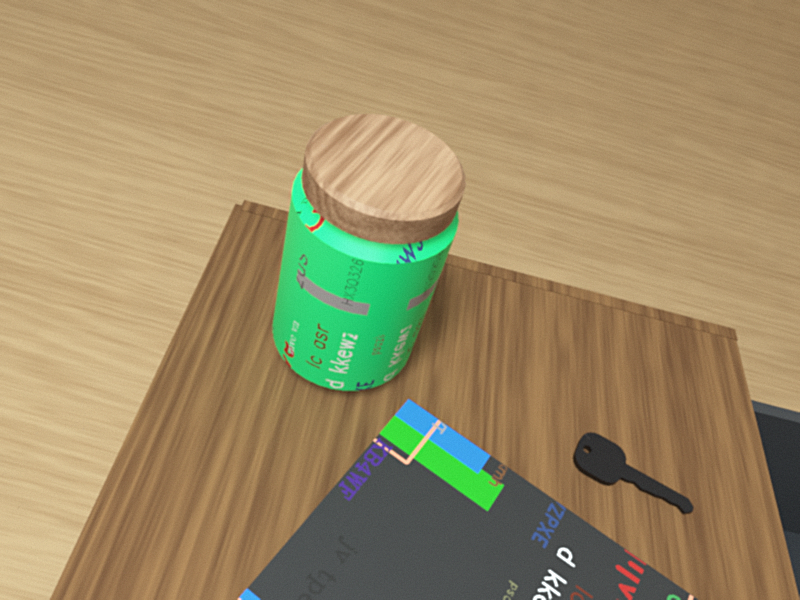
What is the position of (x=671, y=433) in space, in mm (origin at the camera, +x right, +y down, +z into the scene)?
(128, 63, 341)

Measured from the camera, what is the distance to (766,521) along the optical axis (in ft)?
1.049

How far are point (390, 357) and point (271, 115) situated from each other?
0.731 meters

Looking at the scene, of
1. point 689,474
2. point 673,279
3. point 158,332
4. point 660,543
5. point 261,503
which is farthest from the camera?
point 673,279

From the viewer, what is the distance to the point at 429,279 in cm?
27.3

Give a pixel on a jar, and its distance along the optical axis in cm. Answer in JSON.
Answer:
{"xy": [364, 248], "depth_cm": 25.1}

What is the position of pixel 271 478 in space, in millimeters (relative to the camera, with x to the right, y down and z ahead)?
(-50, 69, 281)

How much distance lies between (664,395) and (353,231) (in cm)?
19.6

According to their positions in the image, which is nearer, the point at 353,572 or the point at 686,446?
the point at 353,572

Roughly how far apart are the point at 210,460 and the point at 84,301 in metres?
0.480

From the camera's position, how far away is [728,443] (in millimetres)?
345

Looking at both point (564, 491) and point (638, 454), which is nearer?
point (564, 491)

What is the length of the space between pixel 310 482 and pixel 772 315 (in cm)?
81.0

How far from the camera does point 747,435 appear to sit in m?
0.351

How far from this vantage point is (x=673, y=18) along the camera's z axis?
1478mm

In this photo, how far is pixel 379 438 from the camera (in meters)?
0.284

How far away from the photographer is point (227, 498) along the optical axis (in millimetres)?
272

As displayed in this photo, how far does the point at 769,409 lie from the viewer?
0.417m
